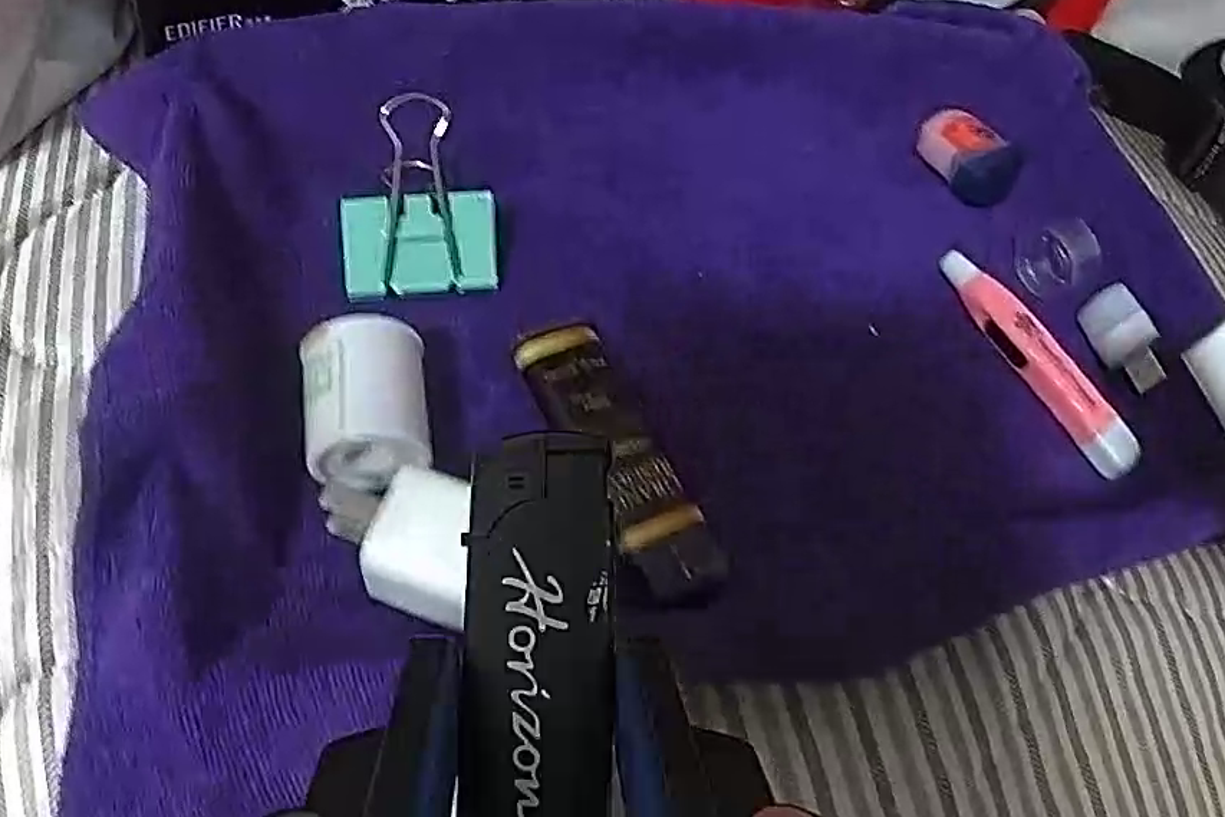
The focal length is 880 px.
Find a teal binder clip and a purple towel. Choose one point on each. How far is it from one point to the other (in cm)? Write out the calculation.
Teal binder clip: pixel (431, 241), depth ≈ 23.4 cm
Purple towel: pixel (710, 183), depth ≈ 27.3 cm
Difference in the image plane ≈ 9.0 cm
Depth difference = 27.3 - 23.4 = 3.9 cm
Straight-line distance = √(difference in the image plane² + depth difference²) = √(9.0² + 3.9²) = 9.8 cm
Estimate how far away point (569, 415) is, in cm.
21.4
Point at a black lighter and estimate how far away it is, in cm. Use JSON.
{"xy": [534, 688], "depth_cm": 11.5}
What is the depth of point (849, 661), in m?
0.199
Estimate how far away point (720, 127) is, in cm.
28.6
